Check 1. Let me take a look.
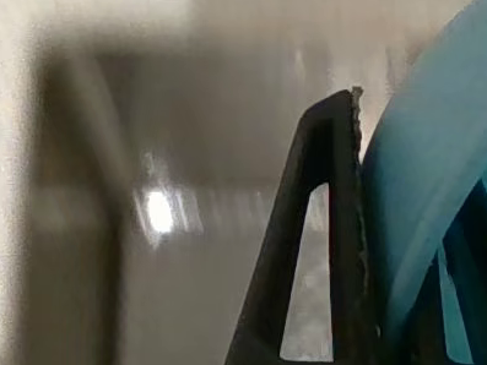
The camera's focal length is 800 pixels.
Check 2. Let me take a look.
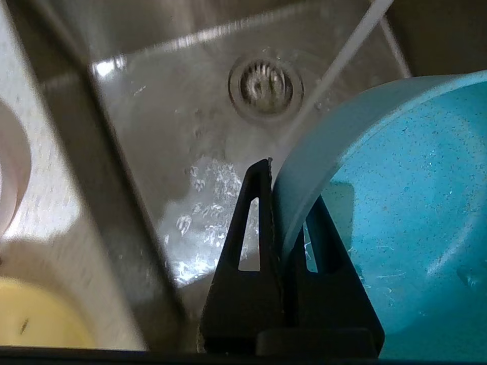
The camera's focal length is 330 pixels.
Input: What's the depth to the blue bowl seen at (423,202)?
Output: 15.4 centimeters.
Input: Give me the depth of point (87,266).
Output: 22.4 centimeters.
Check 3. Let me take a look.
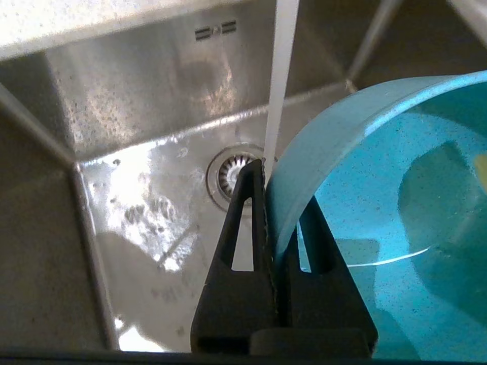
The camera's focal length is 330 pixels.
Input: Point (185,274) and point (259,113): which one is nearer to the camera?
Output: Point (185,274).
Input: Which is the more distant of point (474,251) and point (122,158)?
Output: Point (122,158).
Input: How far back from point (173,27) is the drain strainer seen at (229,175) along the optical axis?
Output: 14.7 centimeters.
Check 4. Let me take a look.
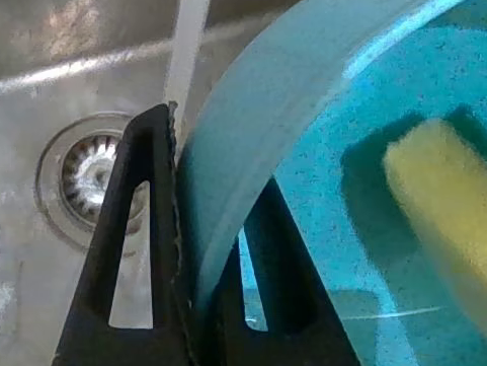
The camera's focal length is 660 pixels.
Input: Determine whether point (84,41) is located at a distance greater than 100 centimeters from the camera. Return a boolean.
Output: False
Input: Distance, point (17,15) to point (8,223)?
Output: 14.8 centimeters.
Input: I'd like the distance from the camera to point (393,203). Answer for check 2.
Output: 15.4 centimeters.
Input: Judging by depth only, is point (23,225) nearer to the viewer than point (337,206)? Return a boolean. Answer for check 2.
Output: False
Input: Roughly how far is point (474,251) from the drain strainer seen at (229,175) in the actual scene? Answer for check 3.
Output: 36.6 centimeters.
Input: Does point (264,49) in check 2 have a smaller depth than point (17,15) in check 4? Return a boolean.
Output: False
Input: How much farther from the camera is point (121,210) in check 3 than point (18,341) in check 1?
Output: 19.5 centimeters.
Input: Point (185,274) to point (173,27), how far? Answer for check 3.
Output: 29.8 centimeters.
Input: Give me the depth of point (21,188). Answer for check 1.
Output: 27.8 centimeters.
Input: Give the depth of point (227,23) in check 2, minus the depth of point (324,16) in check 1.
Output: 17.1 centimeters.
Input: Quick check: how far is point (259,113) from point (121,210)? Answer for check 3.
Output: 25.8 centimeters.
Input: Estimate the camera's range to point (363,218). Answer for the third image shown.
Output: 15.6 centimeters.
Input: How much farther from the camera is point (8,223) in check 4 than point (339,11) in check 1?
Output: 14.7 centimeters.
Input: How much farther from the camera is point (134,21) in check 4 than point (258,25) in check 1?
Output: 18.8 centimeters.
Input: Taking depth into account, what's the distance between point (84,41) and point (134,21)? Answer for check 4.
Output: 4.1 centimeters.
